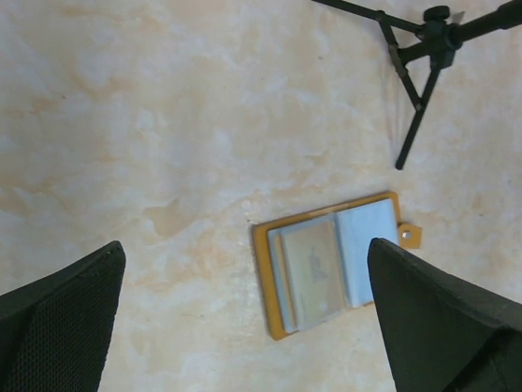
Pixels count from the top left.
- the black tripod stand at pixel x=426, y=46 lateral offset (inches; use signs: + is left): -6.1
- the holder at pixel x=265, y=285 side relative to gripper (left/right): right
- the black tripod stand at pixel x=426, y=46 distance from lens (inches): 13.9
